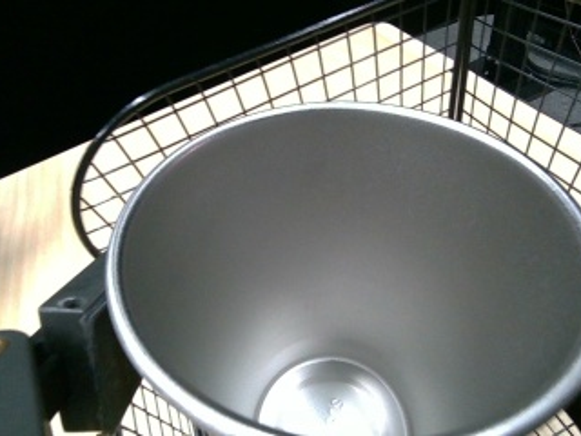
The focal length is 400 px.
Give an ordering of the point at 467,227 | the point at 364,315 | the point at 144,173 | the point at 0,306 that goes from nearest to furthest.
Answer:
the point at 467,227 → the point at 364,315 → the point at 0,306 → the point at 144,173

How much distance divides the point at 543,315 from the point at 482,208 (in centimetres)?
2.6

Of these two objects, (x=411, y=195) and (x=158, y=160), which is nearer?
(x=411, y=195)

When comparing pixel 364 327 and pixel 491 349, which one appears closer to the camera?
pixel 491 349

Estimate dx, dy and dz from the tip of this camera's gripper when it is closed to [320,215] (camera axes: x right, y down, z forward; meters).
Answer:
(-0.001, -0.007, 0.000)

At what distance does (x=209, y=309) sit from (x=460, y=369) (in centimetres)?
6.2

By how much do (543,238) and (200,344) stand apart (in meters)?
0.078

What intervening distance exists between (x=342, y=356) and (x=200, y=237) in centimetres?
7.3

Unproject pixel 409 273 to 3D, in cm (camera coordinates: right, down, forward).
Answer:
(3.3, 1.5, 10.9)

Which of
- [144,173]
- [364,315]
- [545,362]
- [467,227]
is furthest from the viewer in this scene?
[144,173]

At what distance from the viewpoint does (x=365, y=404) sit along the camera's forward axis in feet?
0.404

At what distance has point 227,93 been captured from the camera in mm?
449

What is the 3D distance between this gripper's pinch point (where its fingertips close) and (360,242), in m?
0.012

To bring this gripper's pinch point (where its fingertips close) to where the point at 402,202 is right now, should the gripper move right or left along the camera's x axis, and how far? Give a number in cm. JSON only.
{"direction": "right", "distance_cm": 2.0}

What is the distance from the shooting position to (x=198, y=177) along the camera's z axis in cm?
9.0

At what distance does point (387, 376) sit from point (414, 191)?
64 mm

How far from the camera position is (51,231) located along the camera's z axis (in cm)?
35.9

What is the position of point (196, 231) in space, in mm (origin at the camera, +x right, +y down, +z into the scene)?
(-22, 3, 93)

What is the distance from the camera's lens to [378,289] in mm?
120

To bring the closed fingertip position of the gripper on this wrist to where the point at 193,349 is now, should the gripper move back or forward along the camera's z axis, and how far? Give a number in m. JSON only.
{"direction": "back", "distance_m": 0.021}

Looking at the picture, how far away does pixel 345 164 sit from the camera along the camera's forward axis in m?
0.101

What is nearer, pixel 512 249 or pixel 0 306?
pixel 512 249

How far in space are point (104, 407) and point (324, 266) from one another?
7.1 cm

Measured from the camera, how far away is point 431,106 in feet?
1.171

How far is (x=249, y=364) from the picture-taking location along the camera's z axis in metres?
0.119

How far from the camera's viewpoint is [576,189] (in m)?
0.249

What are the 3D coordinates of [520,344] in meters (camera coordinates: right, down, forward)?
(0.046, 0.025, 0.078)
